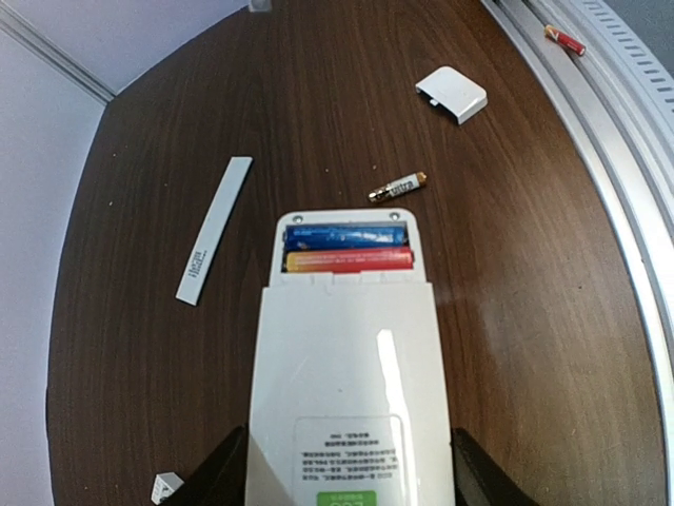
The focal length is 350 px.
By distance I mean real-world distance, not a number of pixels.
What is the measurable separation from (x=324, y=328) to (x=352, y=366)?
1.4 centimetres

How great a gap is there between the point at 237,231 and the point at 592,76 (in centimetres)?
34.2

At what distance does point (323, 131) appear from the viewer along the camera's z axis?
306 millimetres

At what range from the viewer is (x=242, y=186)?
32.4 centimetres

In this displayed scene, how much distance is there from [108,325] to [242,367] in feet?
0.720

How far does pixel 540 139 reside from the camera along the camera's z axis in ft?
0.740

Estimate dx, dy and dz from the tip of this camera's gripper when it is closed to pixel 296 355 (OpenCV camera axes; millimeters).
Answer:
(-15, -27, 5)

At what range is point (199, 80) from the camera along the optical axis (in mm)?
442

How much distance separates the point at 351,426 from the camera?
0.280 ft

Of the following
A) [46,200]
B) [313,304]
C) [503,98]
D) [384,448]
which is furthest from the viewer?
[46,200]

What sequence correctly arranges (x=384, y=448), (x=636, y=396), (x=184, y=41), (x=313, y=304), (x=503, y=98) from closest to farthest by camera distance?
(x=384, y=448), (x=313, y=304), (x=636, y=396), (x=503, y=98), (x=184, y=41)

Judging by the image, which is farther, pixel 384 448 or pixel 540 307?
pixel 540 307

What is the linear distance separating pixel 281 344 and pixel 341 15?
1.384ft

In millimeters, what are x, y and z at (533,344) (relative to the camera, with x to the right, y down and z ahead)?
(113, 48, 190)

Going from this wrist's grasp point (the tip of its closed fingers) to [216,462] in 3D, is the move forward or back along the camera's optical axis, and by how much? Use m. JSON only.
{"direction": "back", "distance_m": 0.022}

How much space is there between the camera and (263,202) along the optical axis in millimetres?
306

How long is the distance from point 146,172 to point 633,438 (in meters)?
0.561

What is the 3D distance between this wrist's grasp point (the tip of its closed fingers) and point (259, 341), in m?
0.041

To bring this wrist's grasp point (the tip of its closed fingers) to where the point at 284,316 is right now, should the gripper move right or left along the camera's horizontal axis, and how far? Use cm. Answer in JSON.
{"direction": "left", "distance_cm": 2.0}

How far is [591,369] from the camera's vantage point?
0.561 feet

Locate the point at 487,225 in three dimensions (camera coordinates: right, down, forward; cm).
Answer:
(9.4, -2.6, 22.4)

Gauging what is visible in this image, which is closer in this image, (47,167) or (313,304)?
(313,304)

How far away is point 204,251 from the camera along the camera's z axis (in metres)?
0.311

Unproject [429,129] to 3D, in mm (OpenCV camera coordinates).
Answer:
(66, -107, 265)

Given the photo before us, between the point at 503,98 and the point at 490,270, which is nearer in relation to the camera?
the point at 490,270

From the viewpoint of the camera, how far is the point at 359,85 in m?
0.309

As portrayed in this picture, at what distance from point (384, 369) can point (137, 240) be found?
0.386 m
